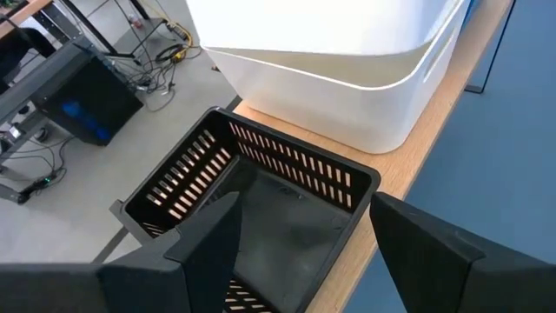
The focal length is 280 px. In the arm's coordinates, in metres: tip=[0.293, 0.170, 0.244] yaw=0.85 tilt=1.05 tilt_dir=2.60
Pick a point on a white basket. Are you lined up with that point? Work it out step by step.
White basket: at (356, 98)
Going straight down, the gripper lands at: (340, 279)
Error right in the picture ≈ 0.031 m
Error up in the picture ≈ 0.080 m
Picture right, in the arm's axes = (cos(yaw), sin(yaw)) = (cos(0.85), sin(0.85)) = (0.660, 0.751)
Picture up, in the arm's axes = (-sin(yaw), cos(yaw)) = (-0.751, 0.660)
Move = error right * picture right + error up * picture up = 0.031 * (0.660, 0.751) + 0.080 * (-0.751, 0.660) = (-0.040, 0.076) m
Goal = tip + move = (0.293, 0.170) + (-0.040, 0.076) = (0.253, 0.246) m
Distance to move = sqrt((-0.040)^2 + 0.076^2) = 0.086 m
Lined up (within 0.02 m)? 0.086 >= 0.02, so no
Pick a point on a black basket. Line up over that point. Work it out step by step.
Black basket: at (306, 188)
Going straight down, the gripper lands at: (340, 279)
Error right in the picture ≈ -0.016 m
Error up in the picture ≈ 0.067 m
Picture right, in the arm's axes = (cos(yaw), sin(yaw)) = (cos(0.85), sin(0.85)) = (0.660, 0.751)
Picture up, in the arm's axes = (-sin(yaw), cos(yaw)) = (-0.751, 0.660)
Move = error right * picture right + error up * picture up = -0.016 * (0.660, 0.751) + 0.067 * (-0.751, 0.660) = (-0.061, 0.032) m
Goal = tip + move = (0.293, 0.170) + (-0.061, 0.032) = (0.232, 0.202) m
Distance to move = sqrt((-0.061)^2 + 0.032^2) = 0.069 m
Lined up to begin with (within 0.02 m)? 0.069 >= 0.02, so no
